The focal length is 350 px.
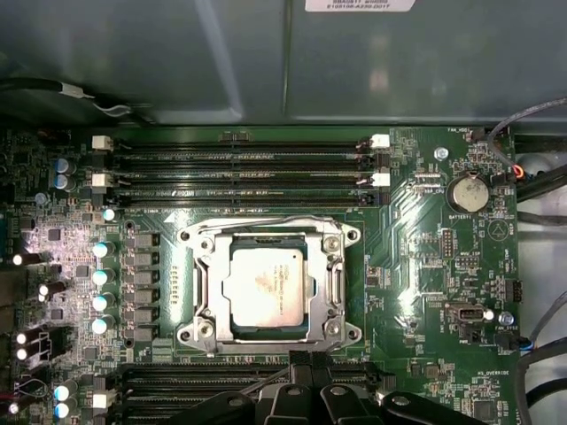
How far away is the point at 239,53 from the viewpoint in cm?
12.4

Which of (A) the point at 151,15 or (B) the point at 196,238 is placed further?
(B) the point at 196,238

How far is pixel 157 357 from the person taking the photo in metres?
0.196

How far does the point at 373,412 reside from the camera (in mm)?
92

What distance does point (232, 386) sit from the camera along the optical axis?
0.193m

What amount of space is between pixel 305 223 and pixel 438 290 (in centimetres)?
8.5

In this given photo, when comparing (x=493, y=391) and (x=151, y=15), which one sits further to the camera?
(x=493, y=391)

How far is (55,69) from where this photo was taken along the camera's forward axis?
141mm

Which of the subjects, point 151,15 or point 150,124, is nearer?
point 151,15

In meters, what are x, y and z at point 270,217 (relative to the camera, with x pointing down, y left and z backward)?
(0.000, 0.007, -0.198)

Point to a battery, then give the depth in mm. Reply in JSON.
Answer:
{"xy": [469, 192], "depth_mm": 195}

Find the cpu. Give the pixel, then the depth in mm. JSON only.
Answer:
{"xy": [268, 283], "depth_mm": 190}

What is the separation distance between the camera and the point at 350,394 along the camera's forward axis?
0.340 ft

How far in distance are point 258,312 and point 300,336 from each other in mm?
27

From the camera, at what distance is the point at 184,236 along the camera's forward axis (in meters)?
0.200

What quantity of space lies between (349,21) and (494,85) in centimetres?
8.6

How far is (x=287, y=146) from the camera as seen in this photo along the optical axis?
0.196 metres

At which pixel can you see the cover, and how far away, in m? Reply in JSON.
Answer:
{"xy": [334, 282], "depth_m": 0.192}

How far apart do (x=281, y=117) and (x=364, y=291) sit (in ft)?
0.354

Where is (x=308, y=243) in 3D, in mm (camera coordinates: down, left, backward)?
(14, -14, -192)
